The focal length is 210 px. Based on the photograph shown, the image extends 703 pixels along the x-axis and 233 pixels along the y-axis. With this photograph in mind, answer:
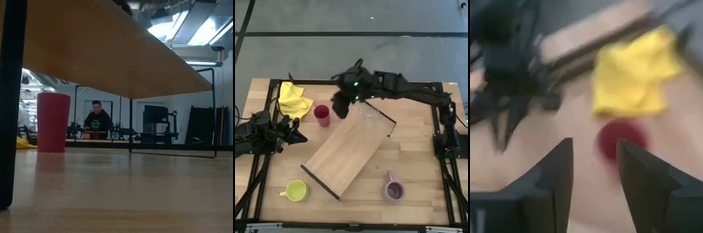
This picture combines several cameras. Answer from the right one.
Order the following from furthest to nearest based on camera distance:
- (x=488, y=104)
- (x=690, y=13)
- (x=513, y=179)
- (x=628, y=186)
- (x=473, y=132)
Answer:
(x=690, y=13), (x=473, y=132), (x=513, y=179), (x=488, y=104), (x=628, y=186)

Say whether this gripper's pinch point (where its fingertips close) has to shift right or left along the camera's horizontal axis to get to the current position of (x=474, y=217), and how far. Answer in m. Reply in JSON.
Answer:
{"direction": "left", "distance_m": 0.023}

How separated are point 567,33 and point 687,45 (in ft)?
1.10

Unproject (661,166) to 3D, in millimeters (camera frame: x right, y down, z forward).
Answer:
(26, 17, 75)

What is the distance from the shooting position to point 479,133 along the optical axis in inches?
20.70

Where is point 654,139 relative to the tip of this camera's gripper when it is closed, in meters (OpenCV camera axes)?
(0.134, 0.028, 0.325)

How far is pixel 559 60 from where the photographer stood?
0.56m

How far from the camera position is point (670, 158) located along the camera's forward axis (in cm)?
41.1

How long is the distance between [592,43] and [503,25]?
0.31m

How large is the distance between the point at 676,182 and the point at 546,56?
0.59 metres

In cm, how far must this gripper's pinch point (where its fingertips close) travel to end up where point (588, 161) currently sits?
33.7

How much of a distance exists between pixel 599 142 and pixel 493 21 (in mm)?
228

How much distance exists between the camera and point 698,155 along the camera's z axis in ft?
1.32

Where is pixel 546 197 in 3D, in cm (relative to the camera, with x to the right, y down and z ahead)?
(-1.2, 2.4, 6.1)

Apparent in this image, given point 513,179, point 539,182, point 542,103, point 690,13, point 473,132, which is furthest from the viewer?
point 690,13

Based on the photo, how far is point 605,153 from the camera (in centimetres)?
32.8

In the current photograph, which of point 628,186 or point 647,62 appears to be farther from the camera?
point 647,62

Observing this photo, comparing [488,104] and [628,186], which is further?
[488,104]

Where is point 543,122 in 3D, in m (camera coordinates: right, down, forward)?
(-0.105, 0.013, 0.507)

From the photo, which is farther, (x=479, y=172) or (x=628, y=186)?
(x=479, y=172)

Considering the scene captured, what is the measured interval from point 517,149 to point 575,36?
368 millimetres

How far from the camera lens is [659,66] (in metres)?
0.51

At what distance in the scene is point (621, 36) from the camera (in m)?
0.57

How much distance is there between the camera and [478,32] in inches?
11.36

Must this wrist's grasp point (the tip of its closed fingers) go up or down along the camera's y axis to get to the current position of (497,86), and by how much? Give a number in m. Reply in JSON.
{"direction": "up", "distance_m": 0.062}

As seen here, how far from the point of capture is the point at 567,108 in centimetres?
51.2

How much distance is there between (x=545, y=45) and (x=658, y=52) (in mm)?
325
